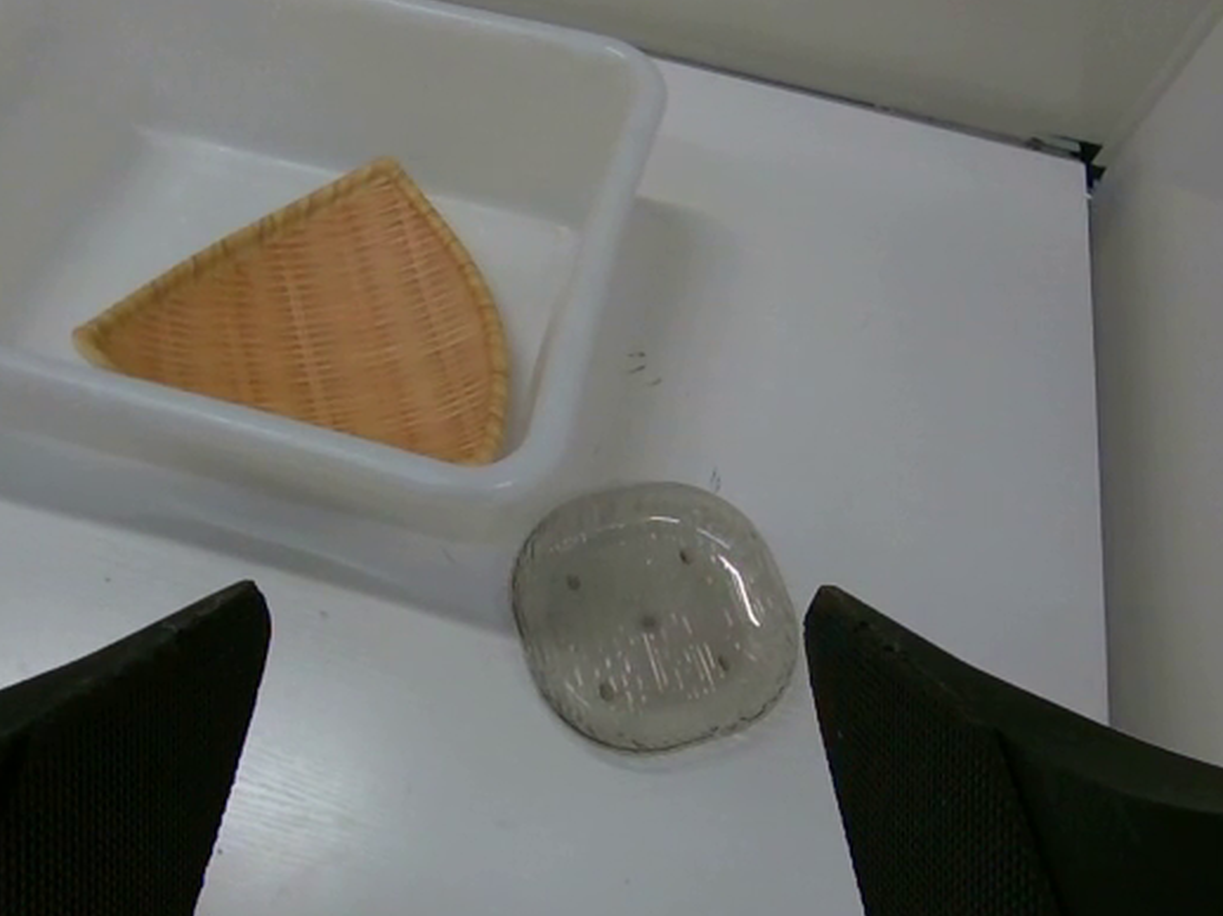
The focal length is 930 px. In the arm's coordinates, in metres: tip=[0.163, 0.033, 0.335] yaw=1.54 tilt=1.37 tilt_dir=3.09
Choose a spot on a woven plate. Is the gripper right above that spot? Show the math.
Woven plate: at (343, 315)
Spot straight below the gripper: (507, 856)
Error right in the image ≈ -0.109 m
Error up in the image ≈ 0.301 m
Image right, in the arm's axes = (cos(yaw), sin(yaw)) = (cos(1.54), sin(1.54)) = (0.031, 1.000)
Image up, in the arm's axes = (-sin(yaw), cos(yaw)) = (-1.000, 0.031)
Move = error right · image right + error up · image up = -0.109 · (0.031, 1.000) + 0.301 · (-1.000, 0.031) = (-0.304, -0.100) m
New position = tip + move = (0.163, 0.033) + (-0.304, -0.100) = (-0.141, -0.067) m
Length of the move = √((-0.304)² + (-0.100)²) = 0.320 m
Lined up (within 0.02 m)? 0.320 ≥ 0.02, so no
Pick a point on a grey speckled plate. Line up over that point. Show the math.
Grey speckled plate: at (652, 607)
Spot straight below the gripper: (507, 856)
Error right in the image ≈ 0.074 m
Error up in the image ≈ 0.126 m
Image right, in the arm's axes = (cos(yaw), sin(yaw)) = (cos(1.54), sin(1.54)) = (0.031, 1.000)
Image up, in the arm's axes = (-sin(yaw), cos(yaw)) = (-1.000, 0.031)
Move = error right · image right + error up · image up = 0.074 · (0.031, 1.000) + 0.126 · (-1.000, 0.031) = (-0.124, 0.078) m
New position = tip + move = (0.163, 0.033) + (-0.124, 0.078) = (0.039, 0.111) m
Length of the move = √((-0.124)² + 0.078²) = 0.146 m
Lined up before moving (within 0.02 m)? 0.146 ≥ 0.02, so no
